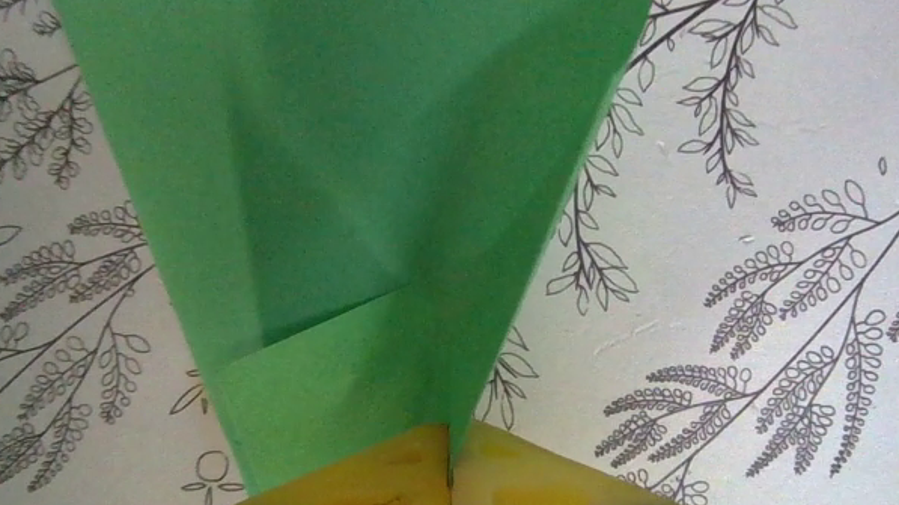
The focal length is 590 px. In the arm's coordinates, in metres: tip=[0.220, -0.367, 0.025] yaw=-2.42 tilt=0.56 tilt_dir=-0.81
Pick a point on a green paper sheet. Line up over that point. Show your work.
Green paper sheet: pixel (353, 76)
Spot straight below the gripper: (452, 438)
Error right in the picture ≈ -0.017 m
Error up in the picture ≈ 0.064 m
Picture right, in the arm's axes = (cos(yaw), sin(yaw)) = (cos(-2.42), sin(-2.42)) = (-0.751, -0.661)
Picture up, in the arm's axes = (-sin(yaw), cos(yaw)) = (0.661, -0.751)
Move = error right × picture right + error up × picture up = -0.017 × (-0.751, -0.661) + 0.064 × (0.661, -0.751) = (0.055, -0.037) m
Goal = tip + move = (0.220, -0.367) + (0.055, -0.037) = (0.275, -0.404) m
Length of the move = √(0.055² + (-0.037)²) = 0.066 m
Lined up before the move (within 0.02 m)? 0.066 ≥ 0.02, so no
